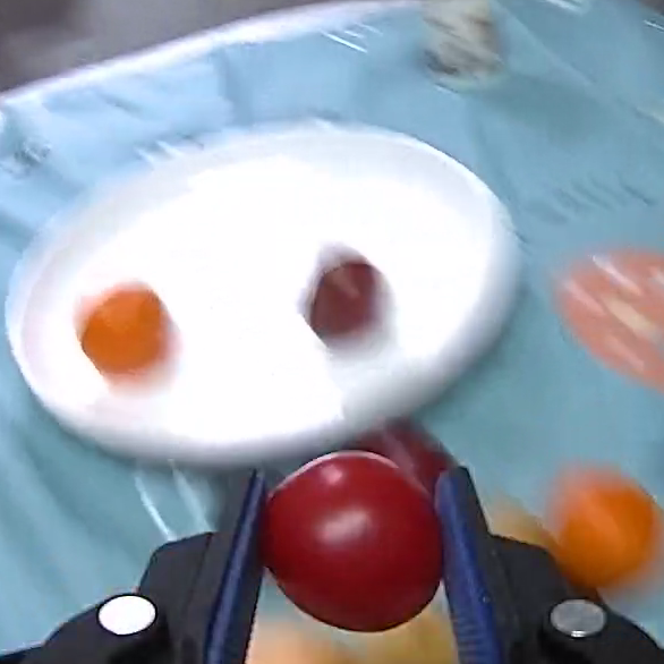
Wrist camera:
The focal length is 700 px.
**Width of the orange fruit @ column 124, row 329 please.
[1] 4.2 cm
[2] 1.9 cm**
1

**Depth of the red round fruit @ column 350, row 542 from the viewer?
[1] 18.5 cm
[2] 59.8 cm
[3] 33.3 cm
[4] 10.3 cm**
4

**How far are the dark red fruit @ column 345, row 298 and the white plate @ column 441, row 202 from each other?
[1] 11.0 cm
[2] 6.2 cm**
1

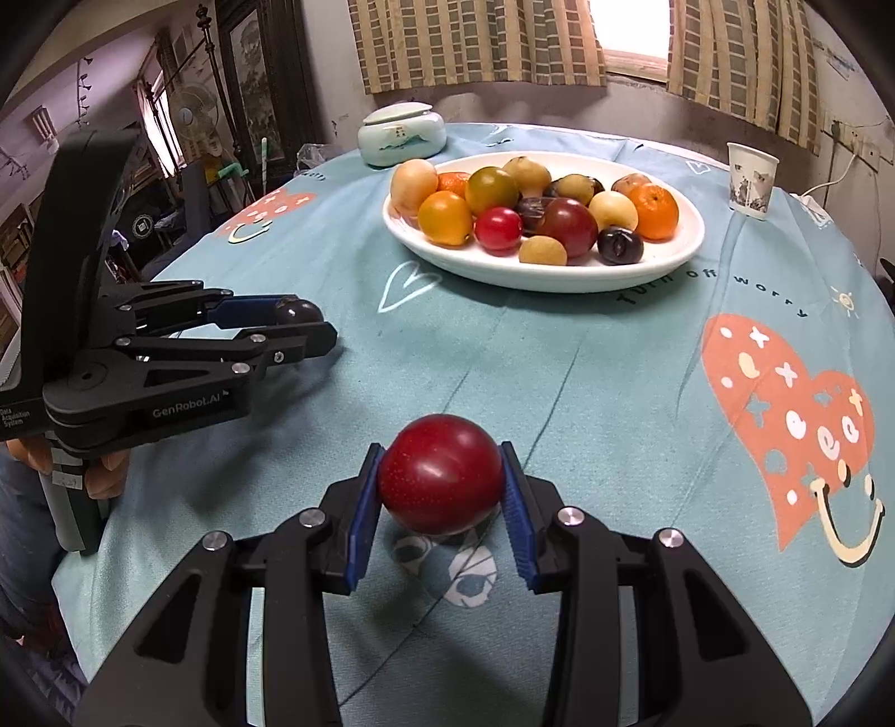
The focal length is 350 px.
**Width of the red plum @ column 441, row 481 please.
[1] 7.0 cm
[2] 3.9 cm**
2

**Depth of the red plum @ column 441, row 481 from the viewer?
[1] 20.2 cm
[2] 4.2 cm
[3] 9.3 cm**
3

**How far are the red plum @ column 441, row 481 and the dark plum @ column 297, row 311 from each other?
[1] 12.0 cm
[2] 17.1 cm
[3] 24.2 cm**
1

